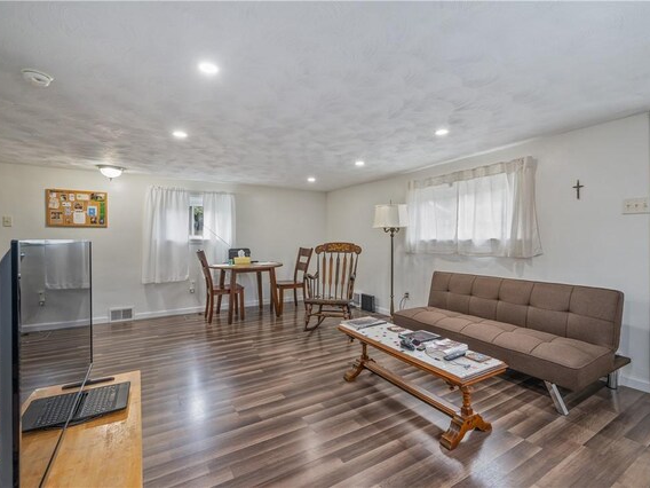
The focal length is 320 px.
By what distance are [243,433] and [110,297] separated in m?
3.77

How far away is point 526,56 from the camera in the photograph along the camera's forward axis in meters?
1.67

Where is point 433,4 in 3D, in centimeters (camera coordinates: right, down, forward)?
(45, -99, 130)

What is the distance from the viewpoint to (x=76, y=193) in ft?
14.5

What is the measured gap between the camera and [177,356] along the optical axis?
3228 millimetres

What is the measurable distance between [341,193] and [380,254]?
5.12ft

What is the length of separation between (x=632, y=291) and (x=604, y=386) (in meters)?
0.80

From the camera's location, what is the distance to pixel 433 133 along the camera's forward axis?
290 cm

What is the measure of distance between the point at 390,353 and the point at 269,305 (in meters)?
3.78

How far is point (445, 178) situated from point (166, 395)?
3678 mm

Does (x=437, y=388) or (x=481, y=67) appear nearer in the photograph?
(x=481, y=67)

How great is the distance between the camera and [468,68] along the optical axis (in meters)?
1.78

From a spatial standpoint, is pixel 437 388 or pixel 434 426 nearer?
pixel 434 426

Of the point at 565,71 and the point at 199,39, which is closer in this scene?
the point at 199,39

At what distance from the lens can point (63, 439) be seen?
3.46ft

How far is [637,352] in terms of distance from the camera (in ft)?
8.11

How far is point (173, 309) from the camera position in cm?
506

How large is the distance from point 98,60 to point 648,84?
3.31 m

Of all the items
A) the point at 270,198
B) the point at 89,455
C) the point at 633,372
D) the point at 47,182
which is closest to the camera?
the point at 89,455

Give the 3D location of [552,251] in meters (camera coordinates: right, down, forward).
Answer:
(2.17, 0.07, 2.97)

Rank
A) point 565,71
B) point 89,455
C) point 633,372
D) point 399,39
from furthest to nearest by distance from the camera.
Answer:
point 633,372 > point 565,71 > point 399,39 > point 89,455

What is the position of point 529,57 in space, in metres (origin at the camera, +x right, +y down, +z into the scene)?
(1.11, -1.01, 1.69)

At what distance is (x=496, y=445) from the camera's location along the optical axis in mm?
1822
